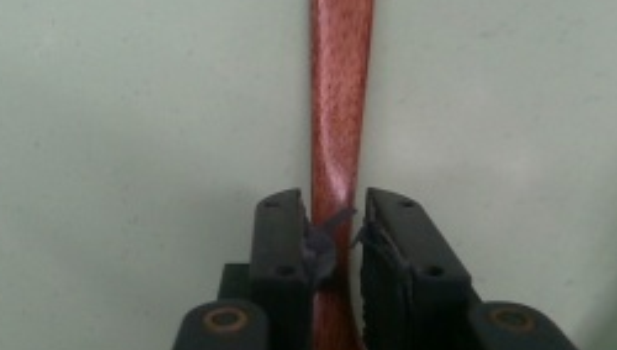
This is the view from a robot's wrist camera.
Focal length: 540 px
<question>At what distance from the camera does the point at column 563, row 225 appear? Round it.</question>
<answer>0.12 m.</answer>
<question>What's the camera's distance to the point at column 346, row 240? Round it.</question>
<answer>0.10 m.</answer>
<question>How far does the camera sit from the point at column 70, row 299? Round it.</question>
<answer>0.13 m.</answer>
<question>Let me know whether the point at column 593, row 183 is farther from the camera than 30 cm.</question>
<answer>No.</answer>
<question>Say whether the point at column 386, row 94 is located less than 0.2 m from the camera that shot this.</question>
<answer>Yes.</answer>
